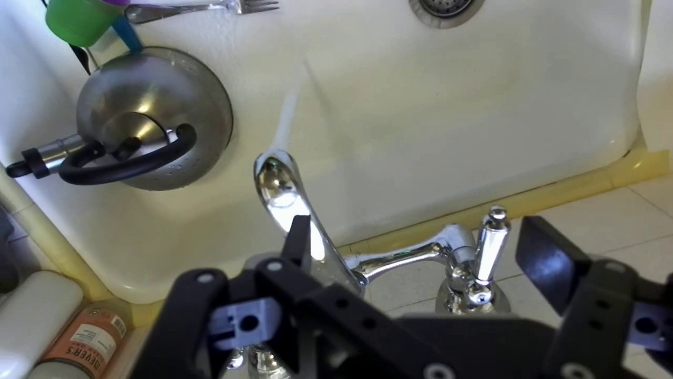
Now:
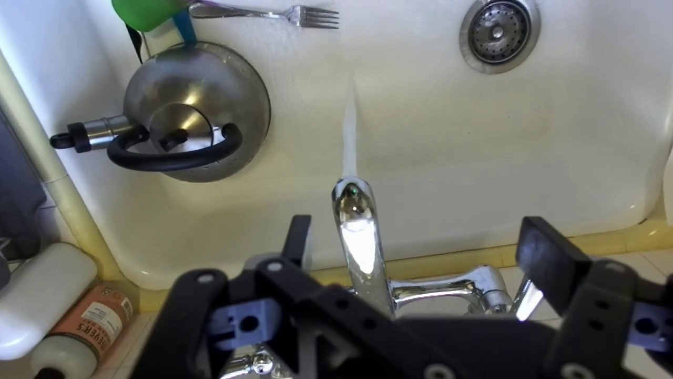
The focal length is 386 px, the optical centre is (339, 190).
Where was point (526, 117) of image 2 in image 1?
[493, 67]
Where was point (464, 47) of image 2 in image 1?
[416, 6]
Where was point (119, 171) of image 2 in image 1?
[87, 191]
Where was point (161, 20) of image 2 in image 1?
[100, 31]
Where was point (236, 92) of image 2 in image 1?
[188, 92]
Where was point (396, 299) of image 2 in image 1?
[365, 274]
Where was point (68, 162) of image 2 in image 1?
[31, 190]
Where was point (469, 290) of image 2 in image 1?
[436, 252]
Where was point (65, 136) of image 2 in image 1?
[21, 164]
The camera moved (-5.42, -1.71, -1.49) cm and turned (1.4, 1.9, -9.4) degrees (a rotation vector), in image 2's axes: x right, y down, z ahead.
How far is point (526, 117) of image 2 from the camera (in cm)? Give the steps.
In image 1: (493, 67)
Lens distortion: small
Corrected for the turn = (493, 67) rotated by (-1.4, -1.9, 9.4) degrees = (494, 104)
Parallax in x = 494 - 526 = -32 px
Pixels from centre = 494 - 339 = 155 px
Depth = (focal length * move right - pixels from centre * move ahead) / parallax = (386 * (-5.42) - 155 * (-1.49)) / (-32) = (-2092.12 - (-230.95)) / (-32) = -1861.17 / (-32) = 58.2 cm
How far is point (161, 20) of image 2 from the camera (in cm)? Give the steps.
In image 1: (100, 31)
Lens distortion: small
Corrected for the turn = (100, 31) rotated by (-1.4, -1.9, 9.4) degrees = (114, 1)
Parallax in x = 114 - 161 = -47 px
Pixels from centre = 114 - 339 = -225 px
Depth = (focal length * move right - pixels from centre * move ahead) / parallax = (386 * (-5.42) - (-225) * (-1.49)) / (-47) = (-2092.12 - 335.25) / (-47) = -2427.37 / (-47) = 51.6 cm
